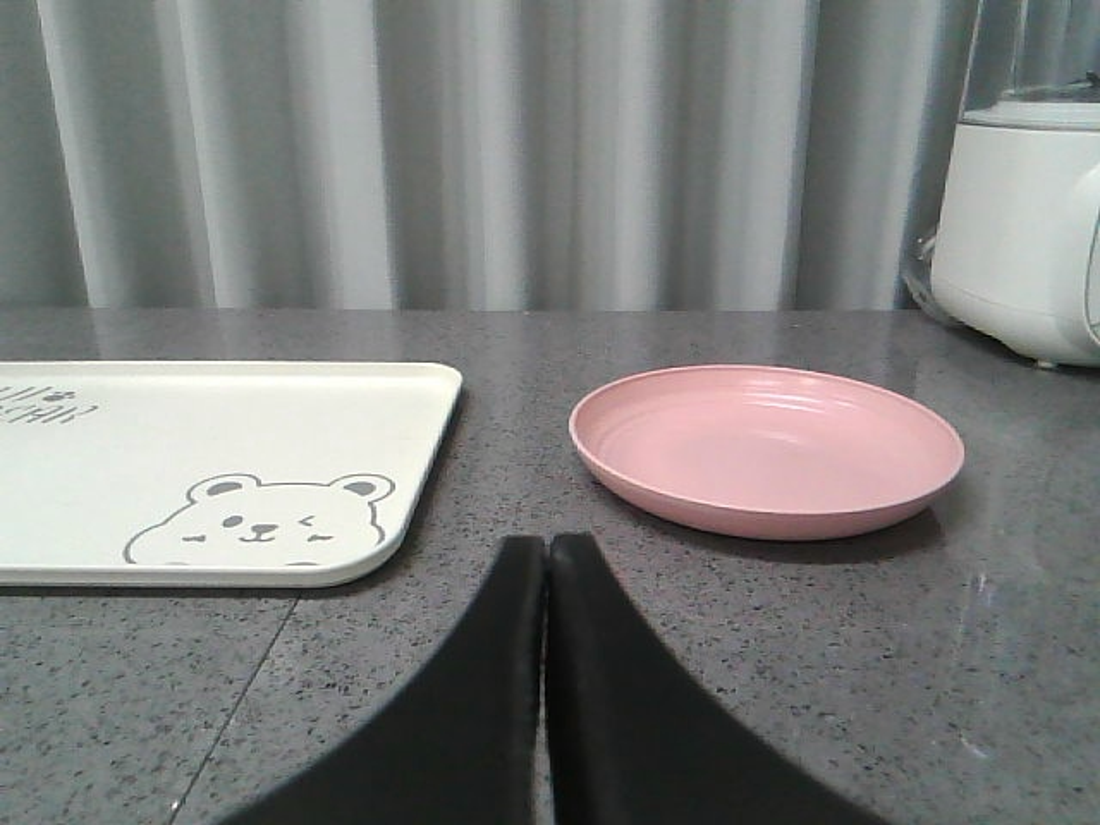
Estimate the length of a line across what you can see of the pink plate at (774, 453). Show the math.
Physical size ≈ 18.8 cm
Edges: (572, 435), (958, 470)
Size in pixels = √((958 - 572)² + (470 - 435)²) = 388 px
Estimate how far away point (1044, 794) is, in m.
0.255
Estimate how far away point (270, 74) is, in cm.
77.0
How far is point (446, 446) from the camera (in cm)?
50.3
